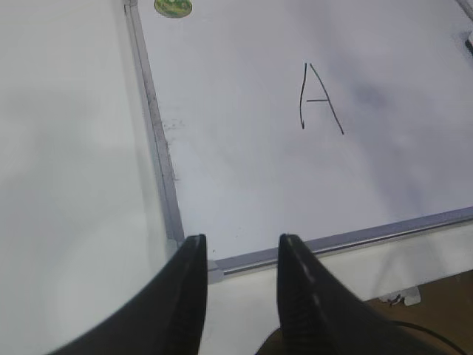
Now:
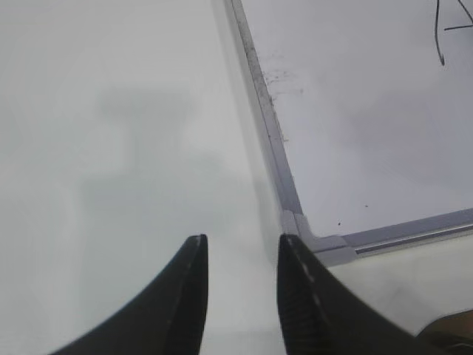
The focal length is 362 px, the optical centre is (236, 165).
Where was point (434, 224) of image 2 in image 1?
hidden
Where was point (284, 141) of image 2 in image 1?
[176, 180]
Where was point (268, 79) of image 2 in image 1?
[166, 126]
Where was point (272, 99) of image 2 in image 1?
[168, 143]
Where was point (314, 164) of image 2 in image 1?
[198, 201]
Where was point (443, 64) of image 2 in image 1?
[303, 128]
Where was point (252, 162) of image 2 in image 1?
[146, 197]
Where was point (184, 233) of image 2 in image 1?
[77, 259]
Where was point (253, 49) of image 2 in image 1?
[155, 98]
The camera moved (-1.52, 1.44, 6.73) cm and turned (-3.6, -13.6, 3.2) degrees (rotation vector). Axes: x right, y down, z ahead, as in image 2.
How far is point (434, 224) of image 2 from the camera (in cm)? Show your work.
In image 1: hidden, so can't triangulate
Depth ≈ 28.2 cm
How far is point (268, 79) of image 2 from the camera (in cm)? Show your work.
In image 1: (166, 126)
Lens distortion: small
Corrected for the turn = (166, 126) rotated by (3.6, 13.6, -3.2) degrees = (250, 105)
Parallax in y = 105 - 79 = 26 px
Pixels from centre = 105 - 165 = -60 px
Depth = (focal length · move down - pixels from centre · move ahead) / parallax = (362 · 1.44 - (-60) · 6.73) / 26 = (521.28 - (-403.8)) / 26 = 925.08 / 26 = 35.6 cm
